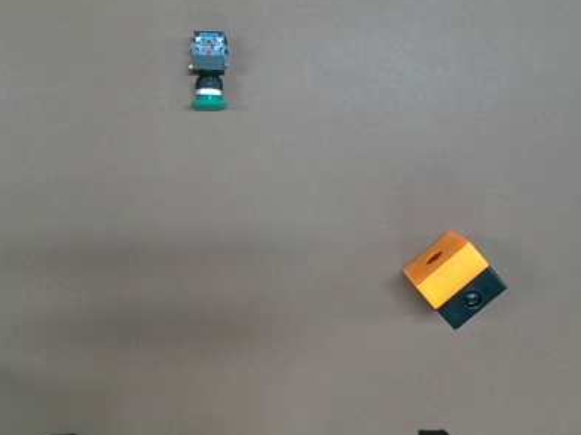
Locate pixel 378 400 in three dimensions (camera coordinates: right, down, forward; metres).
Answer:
(0.105, 0.220, 0.684)

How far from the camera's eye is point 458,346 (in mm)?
675

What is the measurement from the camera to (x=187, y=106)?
63.6 cm

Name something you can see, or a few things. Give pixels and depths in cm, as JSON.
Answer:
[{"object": "button", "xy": [207, 73], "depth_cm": 61.7}]

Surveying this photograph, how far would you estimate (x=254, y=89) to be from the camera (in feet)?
2.081

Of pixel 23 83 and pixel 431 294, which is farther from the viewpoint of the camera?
pixel 23 83

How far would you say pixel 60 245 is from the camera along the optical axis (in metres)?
0.657

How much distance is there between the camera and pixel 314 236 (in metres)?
0.656

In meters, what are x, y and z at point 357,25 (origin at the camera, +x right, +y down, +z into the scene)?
(0.072, -0.206, 0.624)

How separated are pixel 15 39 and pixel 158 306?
1.097 ft

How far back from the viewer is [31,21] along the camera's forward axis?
0.623m

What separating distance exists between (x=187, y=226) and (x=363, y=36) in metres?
0.285

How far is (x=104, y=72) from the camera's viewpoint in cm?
63.1

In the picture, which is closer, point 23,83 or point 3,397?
point 23,83

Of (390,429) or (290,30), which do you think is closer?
(290,30)

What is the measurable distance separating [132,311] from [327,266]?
0.233 meters

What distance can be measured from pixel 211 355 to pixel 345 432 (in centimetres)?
18.8

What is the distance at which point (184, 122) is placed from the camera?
63.9 centimetres
